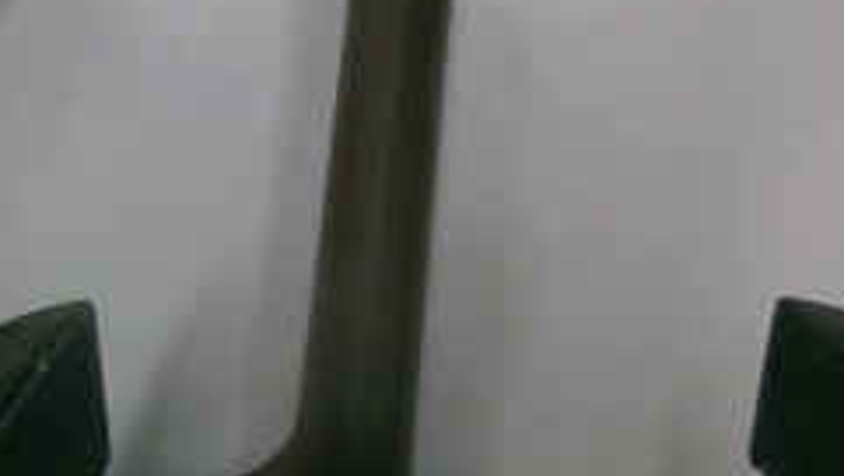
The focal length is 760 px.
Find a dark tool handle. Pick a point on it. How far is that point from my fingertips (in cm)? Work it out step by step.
Where the fingertips would meet: pixel (415, 337), depth ≈ 11.4 cm
Dark tool handle: pixel (358, 397), depth ≈ 11.7 cm
Forward = object depth - fingertip depth = 11.7 - 11.4 = 0.3 cm
Right of the fingertips ≈ -0.8 cm
Down from the fingertips ≈ 0.9 cm
Distance = √(forward² + right² + down²) = √(0.3² + (-0.8)² + 0.9²) = 1.2 cm
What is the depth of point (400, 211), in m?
0.126
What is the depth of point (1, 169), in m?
0.134
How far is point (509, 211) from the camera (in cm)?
14.4
